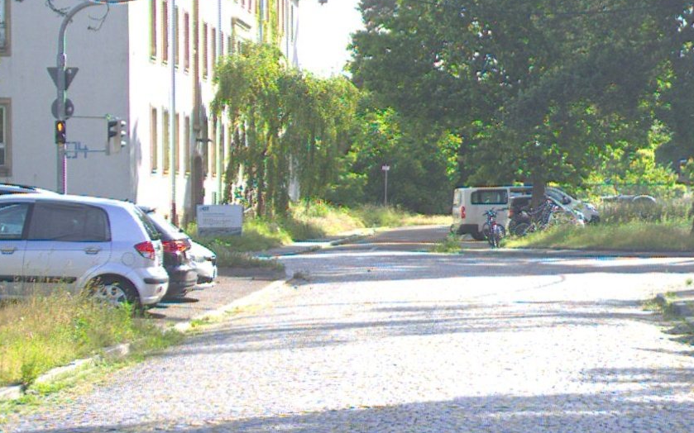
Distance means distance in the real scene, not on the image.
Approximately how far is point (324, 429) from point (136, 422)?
178cm

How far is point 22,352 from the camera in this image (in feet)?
79.9

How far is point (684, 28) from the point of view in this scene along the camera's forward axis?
251ft

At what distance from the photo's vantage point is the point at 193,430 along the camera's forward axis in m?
18.4

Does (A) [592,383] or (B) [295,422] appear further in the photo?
(A) [592,383]

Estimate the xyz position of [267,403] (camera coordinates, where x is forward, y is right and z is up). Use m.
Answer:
(20.54, -0.57, -1.35)

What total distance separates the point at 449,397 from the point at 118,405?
95.6 inches

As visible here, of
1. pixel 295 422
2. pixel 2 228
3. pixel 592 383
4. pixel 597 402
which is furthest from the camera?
pixel 2 228

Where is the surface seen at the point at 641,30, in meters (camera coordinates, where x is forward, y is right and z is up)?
(77.83, 8.11, 5.08)

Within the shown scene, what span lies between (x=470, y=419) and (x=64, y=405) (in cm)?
391

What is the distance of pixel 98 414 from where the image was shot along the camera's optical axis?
2025 cm

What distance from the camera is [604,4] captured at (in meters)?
77.0

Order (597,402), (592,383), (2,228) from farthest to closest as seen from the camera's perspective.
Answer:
(2,228) → (592,383) → (597,402)

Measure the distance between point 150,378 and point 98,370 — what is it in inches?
58.1

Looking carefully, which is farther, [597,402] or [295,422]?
[597,402]

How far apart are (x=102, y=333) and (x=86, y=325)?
55.4 inches

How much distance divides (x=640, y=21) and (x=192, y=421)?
5634cm

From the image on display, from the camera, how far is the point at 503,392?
21.4 metres

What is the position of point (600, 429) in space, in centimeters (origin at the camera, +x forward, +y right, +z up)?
(1836, 165, -137)

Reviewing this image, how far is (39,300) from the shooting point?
29.9 m

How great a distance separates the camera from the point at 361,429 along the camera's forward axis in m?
18.0

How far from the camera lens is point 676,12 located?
73.4m
